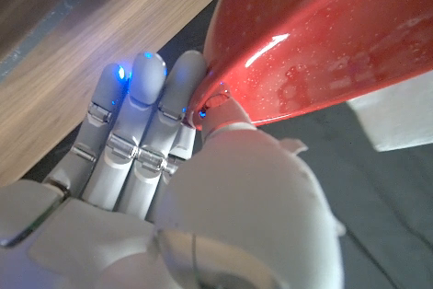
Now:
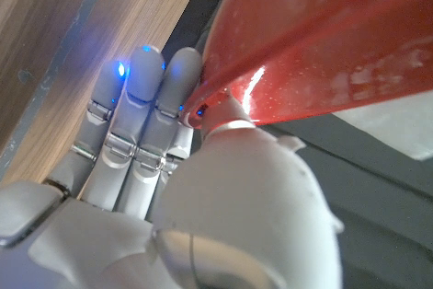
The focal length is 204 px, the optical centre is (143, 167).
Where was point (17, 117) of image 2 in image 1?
[30, 26]
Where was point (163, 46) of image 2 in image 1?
[200, 11]
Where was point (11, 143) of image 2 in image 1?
[16, 52]
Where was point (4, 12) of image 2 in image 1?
out of view
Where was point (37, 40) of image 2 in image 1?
out of view
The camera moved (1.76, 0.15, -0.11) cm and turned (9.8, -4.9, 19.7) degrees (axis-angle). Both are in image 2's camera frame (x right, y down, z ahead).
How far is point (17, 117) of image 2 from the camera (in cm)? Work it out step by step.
Same point in image 1: (30, 26)
Lens distortion: small, but non-square pixels can throw off triangulation
Depth by eye ~ 24.6 cm
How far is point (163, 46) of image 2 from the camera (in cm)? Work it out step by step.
Same point in image 1: (200, 11)
Lens distortion: small, but non-square pixels can throw off triangulation
Depth by eye ~ 50.9 cm
